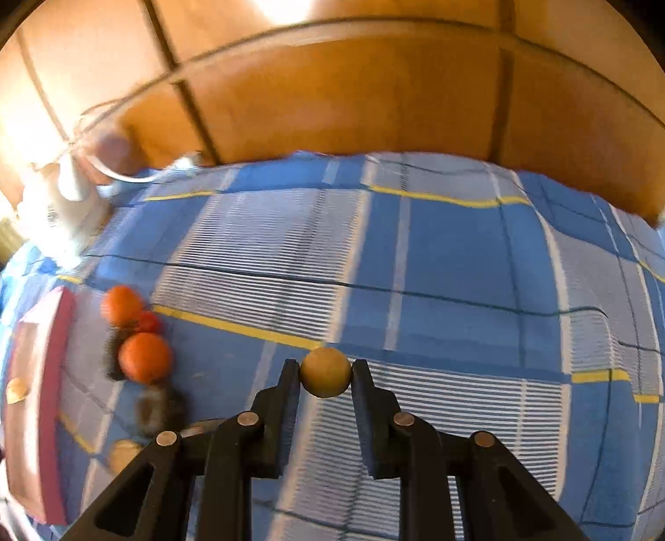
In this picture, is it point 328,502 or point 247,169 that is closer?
point 328,502

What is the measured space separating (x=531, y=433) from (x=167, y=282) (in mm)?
313

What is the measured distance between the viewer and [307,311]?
7.17 inches

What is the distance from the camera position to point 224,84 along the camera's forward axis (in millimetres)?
256

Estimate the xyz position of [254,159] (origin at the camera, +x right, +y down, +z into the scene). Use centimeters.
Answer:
(-10.7, -15.8, 34.8)

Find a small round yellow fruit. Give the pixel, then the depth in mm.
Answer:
(325, 372), 101 mm

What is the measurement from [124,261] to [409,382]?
319 millimetres

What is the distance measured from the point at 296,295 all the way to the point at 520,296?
0.167 m

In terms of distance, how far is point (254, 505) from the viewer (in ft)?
0.354

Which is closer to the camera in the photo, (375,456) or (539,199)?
(375,456)

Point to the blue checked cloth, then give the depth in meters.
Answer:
(441, 269), 0.187 meters

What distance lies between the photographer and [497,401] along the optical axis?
126mm

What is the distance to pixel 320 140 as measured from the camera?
12.13 inches

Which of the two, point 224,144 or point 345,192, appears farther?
point 224,144

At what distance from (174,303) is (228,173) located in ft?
0.619

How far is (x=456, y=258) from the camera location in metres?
0.190

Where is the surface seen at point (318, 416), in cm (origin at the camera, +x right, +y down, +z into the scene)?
(-0.8, 8.4, 14.0)

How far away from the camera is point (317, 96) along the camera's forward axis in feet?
0.853

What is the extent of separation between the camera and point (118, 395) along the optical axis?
156mm
